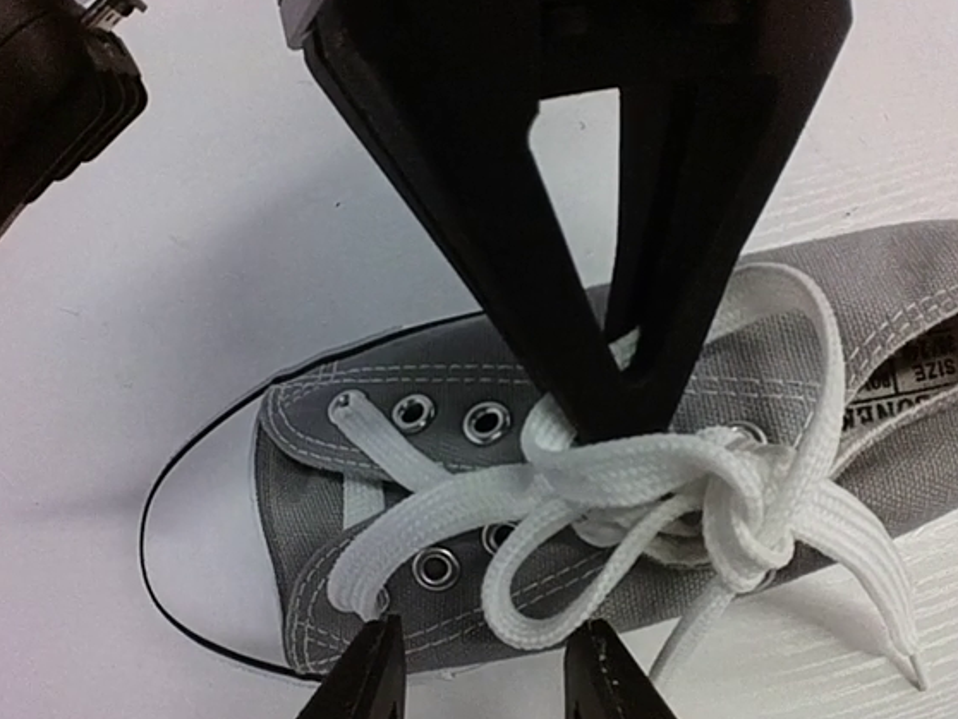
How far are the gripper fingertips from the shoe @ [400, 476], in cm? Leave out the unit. 3.6
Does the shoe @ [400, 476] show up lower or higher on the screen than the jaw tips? higher
